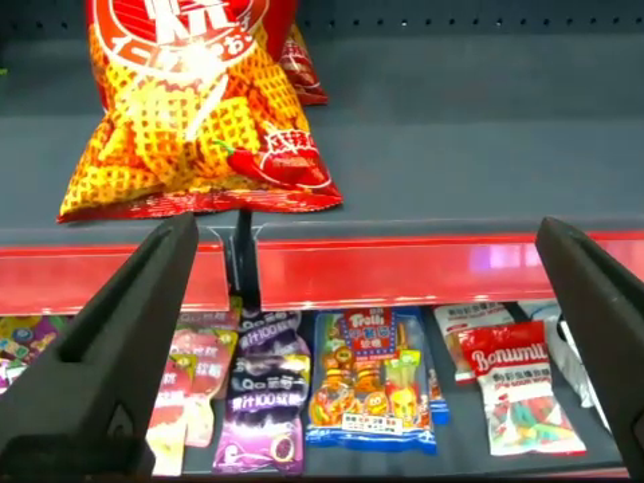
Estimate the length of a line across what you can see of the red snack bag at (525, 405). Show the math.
Real size ≈ 14.0 cm
Endpoints: (503, 327), (538, 451)
Apparent size = √((538 - 503)² + (451 - 327)²) = 129 px
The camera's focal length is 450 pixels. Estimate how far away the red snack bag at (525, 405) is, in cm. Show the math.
Distance = focal length × real size / apparent size = 450 × 14.0 / 129 = 48.8 cm
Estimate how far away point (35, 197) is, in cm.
23.2
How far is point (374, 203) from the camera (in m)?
0.23
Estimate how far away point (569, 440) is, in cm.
48.7
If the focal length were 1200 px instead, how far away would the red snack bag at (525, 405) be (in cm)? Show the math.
Distance = focal length × real size / apparent size = 1200 × 14.0 / 129 = 130.2 cm
